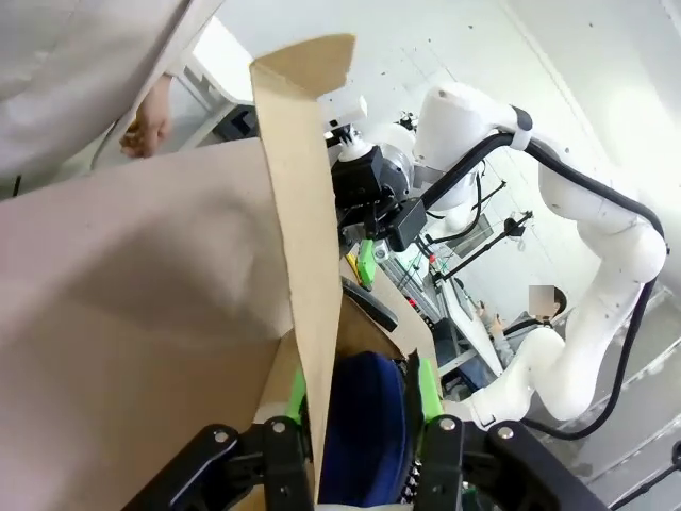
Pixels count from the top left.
Input: what is distance of the spot at (471,316) to the camera
(Unit: metres)
Output: 2.28 m
Input: I want to know how far the spot at (448,371) is from the spot at (654,311). (Unit: metres)
Output: 2.37 m
Input: Which sits closer to the camera, the spot at (352,224) or the spot at (448,371), in this frame?
Output: The spot at (352,224)
Input: how far is it the spot at (436,35) to the spot at (471,316)
(Unit: metres)
Output: 2.19 m
Input: How much distance separates the camera from the spot at (548,78)? (Unit: metres)
Output: 2.68 m
Input: Kindly provide the distance between the spot at (352,224) and the spot at (509,70). (Unit: metres)
Output: 3.10 m
